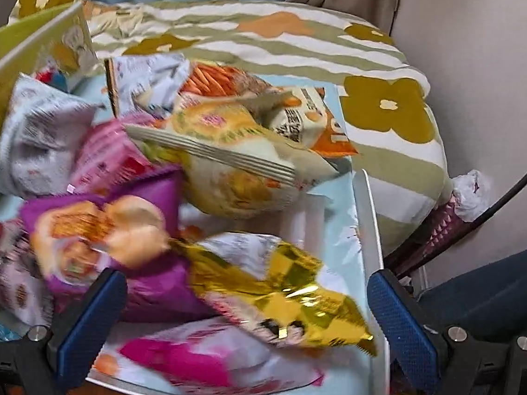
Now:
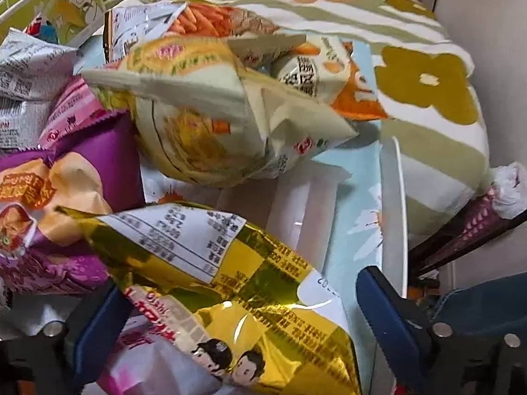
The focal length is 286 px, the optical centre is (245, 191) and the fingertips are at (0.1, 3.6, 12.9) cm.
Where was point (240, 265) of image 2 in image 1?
[278, 267]
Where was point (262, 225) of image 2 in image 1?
[286, 241]
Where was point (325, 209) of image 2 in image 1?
[317, 229]
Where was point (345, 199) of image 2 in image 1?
[330, 220]
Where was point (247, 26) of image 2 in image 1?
[247, 86]
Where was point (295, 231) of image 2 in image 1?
[299, 245]
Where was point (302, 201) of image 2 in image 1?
[301, 224]
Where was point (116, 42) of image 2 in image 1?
[122, 90]
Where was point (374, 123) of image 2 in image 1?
[346, 158]
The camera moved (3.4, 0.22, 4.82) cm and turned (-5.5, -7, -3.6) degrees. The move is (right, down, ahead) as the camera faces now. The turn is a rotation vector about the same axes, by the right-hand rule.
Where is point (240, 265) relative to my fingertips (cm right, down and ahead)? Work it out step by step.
Same point in image 1: (278, 267)
Lens distortion: small
Without the rotation = (278, 267) rotated by (5.5, 7, 3.6) degrees = (309, 242)
Disparity in x = 309 - 240 = 69 px
Pixels from centre = 309 - 245 = 64 px
Depth = (focal length · move right - pixels from centre · move ahead) / disparity = (286 · 3.4 - 64 · 4.82) / 69 = (972.4 - 308.48) / 69 = 663.92 / 69 = 9.6 cm
Right of the camera = (x - centre x) · depth / focal length = (240 - 245) · 9.6 / 286 = -0.2 cm
Down from the camera = (y - centre y) · depth / focal length = (265 - 191) · 9.6 / 286 = 2.5 cm
From the fingertips = (right, down, depth) - fingertips = (-0.2, 2.5, 9.6) - (0.1, 3.6, 12.9) = (-0.3, -1.1, -3.3) cm
Between the fingers? no
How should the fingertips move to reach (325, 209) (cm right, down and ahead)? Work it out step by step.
Same point in image 1: (317, 229)
Lens distortion: small
Without the rotation = (317, 229) rotated by (5.5, 7, 3.6) degrees = (353, 208)
Disparity in x = 353 - 325 = 28 px
Pixels from centre = 353 - 245 = 108 px
Depth = (focal length · move right - pixels from centre · move ahead) / disparity = (286 · 3.4 - 108 · 4.82) / 28 = (972.4 - 520.56) / 28 = 451.84 / 28 = 16.1 cm
Right of the camera = (x - centre x) · depth / focal length = (325 - 245) · 16.1 / 286 = 4.5 cm
Down from the camera = (y - centre y) · depth / focal length = (209 - 191) · 16.1 / 286 = 1.0 cm
From the fingertips = (right, down, depth) - fingertips = (4.5, 1.0, 16.1) - (0.1, 3.6, 12.9) = (4.4, -2.6, 3.2) cm
Between the fingers? no
